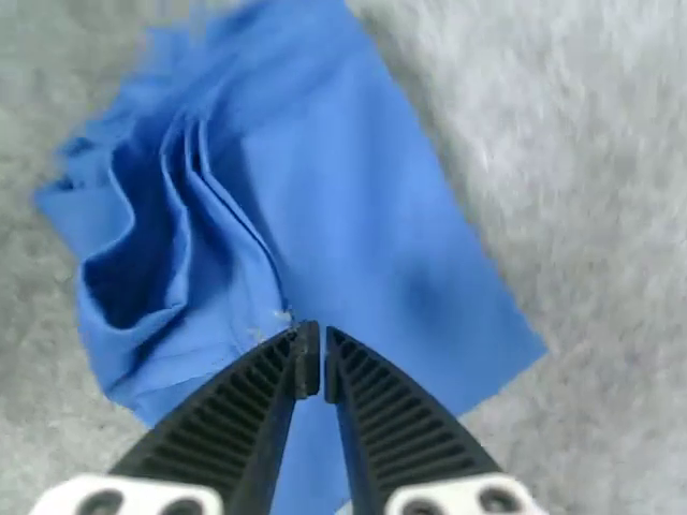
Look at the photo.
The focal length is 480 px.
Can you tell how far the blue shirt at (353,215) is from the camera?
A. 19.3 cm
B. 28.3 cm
A. 19.3 cm
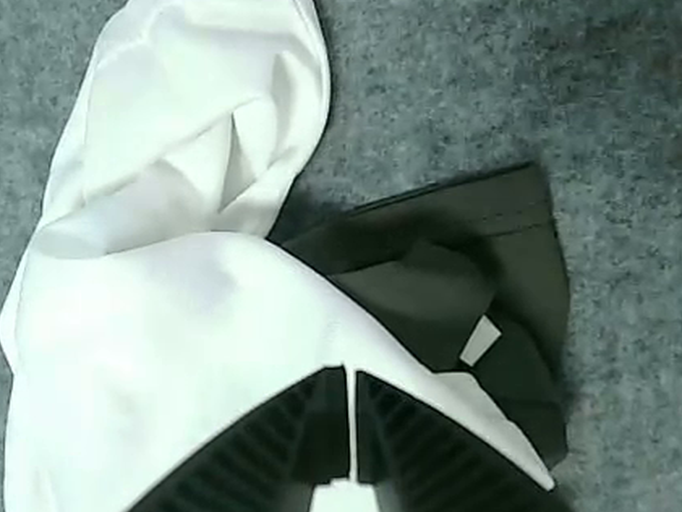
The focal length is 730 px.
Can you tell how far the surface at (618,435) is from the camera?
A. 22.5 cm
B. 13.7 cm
A. 22.5 cm
